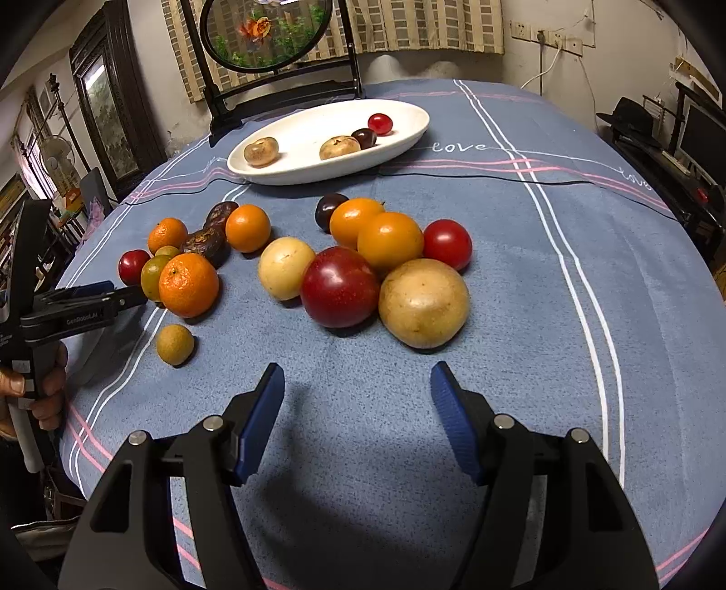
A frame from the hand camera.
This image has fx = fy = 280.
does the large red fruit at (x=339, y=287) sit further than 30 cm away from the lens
No
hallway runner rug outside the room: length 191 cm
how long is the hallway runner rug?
191 cm
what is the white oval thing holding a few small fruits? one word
plate
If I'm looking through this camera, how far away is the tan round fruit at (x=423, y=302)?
Depth: 12.2 cm.
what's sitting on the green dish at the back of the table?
The dish is actually white, and it holds a few small round items in red, tan and dark brown.
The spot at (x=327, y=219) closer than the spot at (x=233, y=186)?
Yes
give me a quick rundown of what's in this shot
A table with a blue cloth holds loose round fruits and vegetables in red, orange, yellowish and dark brown, with a white dish behind them. The camera's own gripper jaws are in the foreground, and a hand is holding another gripper at the left. The background has a patterned curtain, a dark-framed mirror or panel, and wall outlets.
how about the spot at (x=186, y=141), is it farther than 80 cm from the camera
Yes
